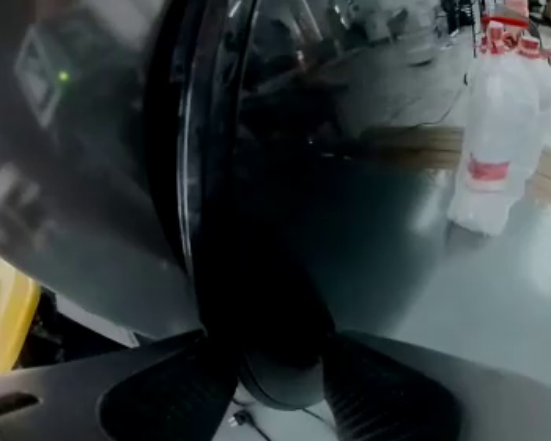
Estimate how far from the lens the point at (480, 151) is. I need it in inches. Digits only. 17.4
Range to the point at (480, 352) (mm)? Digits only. 437
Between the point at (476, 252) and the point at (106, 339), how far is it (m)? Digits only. 0.986
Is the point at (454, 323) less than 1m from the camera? yes
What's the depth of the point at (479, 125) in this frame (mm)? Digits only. 396
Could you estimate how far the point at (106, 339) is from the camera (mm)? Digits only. 408
